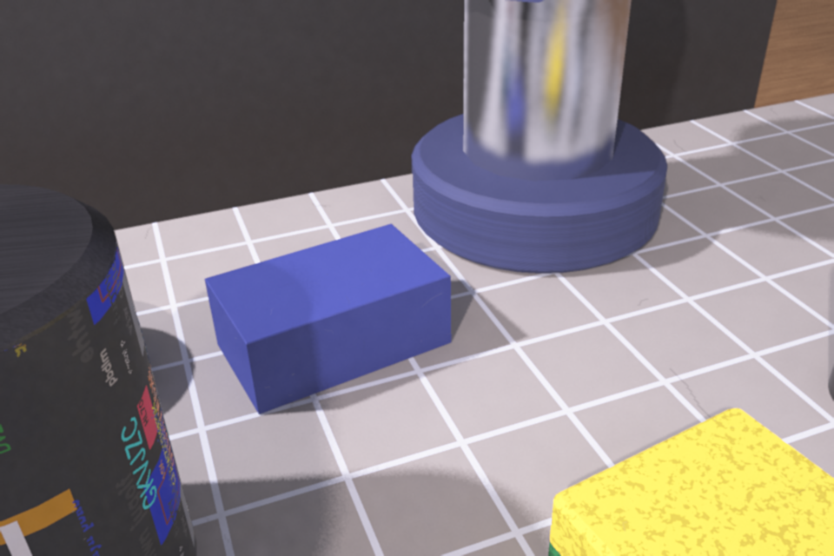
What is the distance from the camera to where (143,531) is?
0.193 metres

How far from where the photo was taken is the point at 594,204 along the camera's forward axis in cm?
33.9

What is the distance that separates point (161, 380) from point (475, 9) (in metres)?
0.195

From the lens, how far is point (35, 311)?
0.152 meters

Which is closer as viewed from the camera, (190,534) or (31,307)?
(31,307)

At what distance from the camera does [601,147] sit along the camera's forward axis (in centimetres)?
35.7

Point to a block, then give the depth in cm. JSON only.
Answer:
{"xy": [328, 314], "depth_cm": 27.9}

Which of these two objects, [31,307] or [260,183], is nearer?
[31,307]

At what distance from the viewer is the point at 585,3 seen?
0.314 meters

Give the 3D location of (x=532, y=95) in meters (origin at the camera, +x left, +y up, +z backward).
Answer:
(-0.048, 0.076, -0.334)

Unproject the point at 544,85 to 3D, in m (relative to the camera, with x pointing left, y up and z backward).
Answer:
(-0.052, 0.079, -0.331)

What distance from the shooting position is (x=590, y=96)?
338 millimetres

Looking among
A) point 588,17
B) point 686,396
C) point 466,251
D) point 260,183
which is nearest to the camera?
point 686,396

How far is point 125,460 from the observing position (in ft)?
0.594

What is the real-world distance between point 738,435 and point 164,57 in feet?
1.229

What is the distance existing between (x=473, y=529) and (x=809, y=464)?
9.7cm

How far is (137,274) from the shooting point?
36.4cm

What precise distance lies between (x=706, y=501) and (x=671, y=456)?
0.017m
